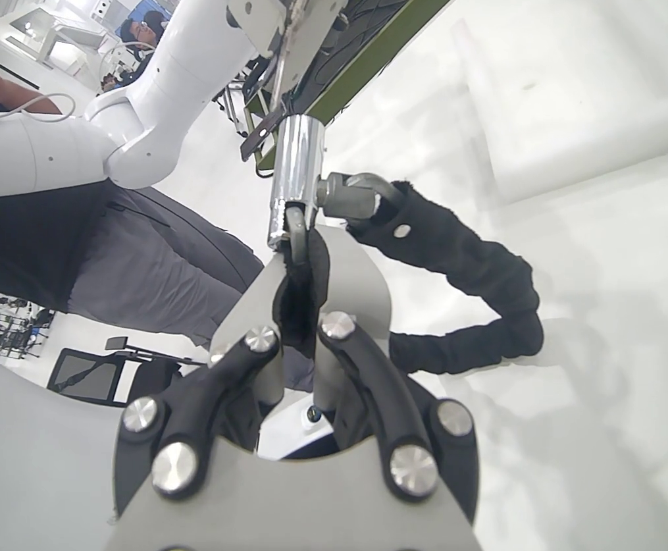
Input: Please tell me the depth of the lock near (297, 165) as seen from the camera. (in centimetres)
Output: Around 11.8 centimetres.
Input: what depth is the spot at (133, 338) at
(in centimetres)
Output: Around 239.3 centimetres.
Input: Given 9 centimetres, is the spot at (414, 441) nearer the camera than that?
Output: Yes.
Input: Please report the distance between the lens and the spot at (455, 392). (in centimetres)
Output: Around 30.2 centimetres.
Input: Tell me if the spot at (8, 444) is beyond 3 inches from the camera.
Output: Yes.
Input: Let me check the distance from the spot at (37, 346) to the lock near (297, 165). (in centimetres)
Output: Around 622.2 centimetres.
